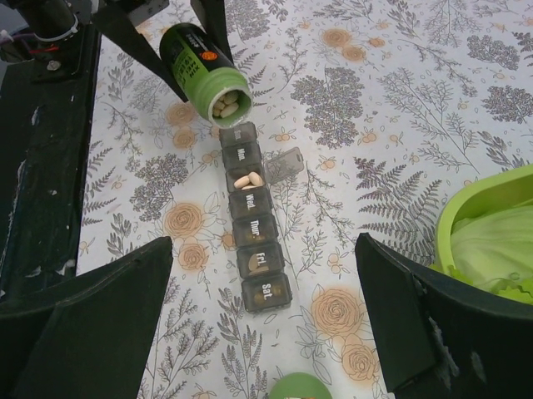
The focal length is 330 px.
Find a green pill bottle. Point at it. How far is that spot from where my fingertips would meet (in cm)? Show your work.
Where the fingertips would meet: at (263, 245), depth ≈ 14.9 cm
Green pill bottle: at (215, 87), depth ≈ 25.3 cm
Ahead = object depth - fingertip depth = 25.3 - 14.9 = 10.4 cm
Right of the fingertips ≈ -3.9 cm
Down from the fingertips ≈ -10.9 cm
Distance = √(ahead² + right² + down²) = √(10.4² + (-3.9)² + (-10.9)²) = 15.6 cm
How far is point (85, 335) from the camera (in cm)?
8.0
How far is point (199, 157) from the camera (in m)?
0.369
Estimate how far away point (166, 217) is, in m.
0.336
